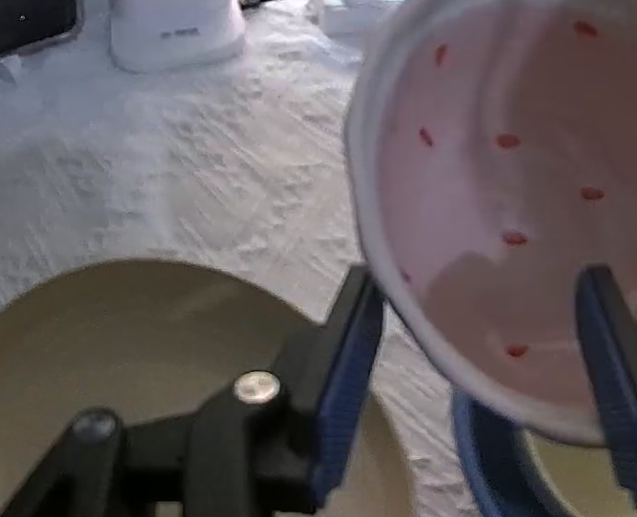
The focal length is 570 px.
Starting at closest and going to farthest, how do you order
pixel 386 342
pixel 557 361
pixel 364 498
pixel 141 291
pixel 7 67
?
pixel 557 361 < pixel 364 498 < pixel 141 291 < pixel 386 342 < pixel 7 67

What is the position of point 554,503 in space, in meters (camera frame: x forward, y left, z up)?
(0.171, -0.073, -0.088)

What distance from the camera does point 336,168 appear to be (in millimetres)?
331

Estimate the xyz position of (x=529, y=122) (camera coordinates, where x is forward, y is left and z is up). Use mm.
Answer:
(153, -61, 39)

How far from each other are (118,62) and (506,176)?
0.309 meters

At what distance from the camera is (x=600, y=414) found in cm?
8.9

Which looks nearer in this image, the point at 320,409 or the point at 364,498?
the point at 320,409

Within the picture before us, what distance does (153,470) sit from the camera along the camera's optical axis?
0.081 m

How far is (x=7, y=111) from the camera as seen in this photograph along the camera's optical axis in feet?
1.107

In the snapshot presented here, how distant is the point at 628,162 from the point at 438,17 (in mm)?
74

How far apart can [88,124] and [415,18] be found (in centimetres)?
28.0

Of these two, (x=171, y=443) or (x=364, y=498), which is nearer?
(x=171, y=443)

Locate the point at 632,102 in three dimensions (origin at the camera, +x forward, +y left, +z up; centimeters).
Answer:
(14.1, -9.0, 4.4)

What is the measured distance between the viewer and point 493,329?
0.470 feet

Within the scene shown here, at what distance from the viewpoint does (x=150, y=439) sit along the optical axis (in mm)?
86

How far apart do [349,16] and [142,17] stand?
15.6 centimetres

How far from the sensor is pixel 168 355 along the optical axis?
0.243 meters

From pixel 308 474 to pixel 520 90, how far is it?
0.121m

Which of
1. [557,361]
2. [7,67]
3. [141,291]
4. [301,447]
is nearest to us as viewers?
[301,447]

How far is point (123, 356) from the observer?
24.1cm

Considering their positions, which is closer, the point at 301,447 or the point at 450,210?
the point at 301,447

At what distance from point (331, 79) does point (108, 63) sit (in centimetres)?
16.3

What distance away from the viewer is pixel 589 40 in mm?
136
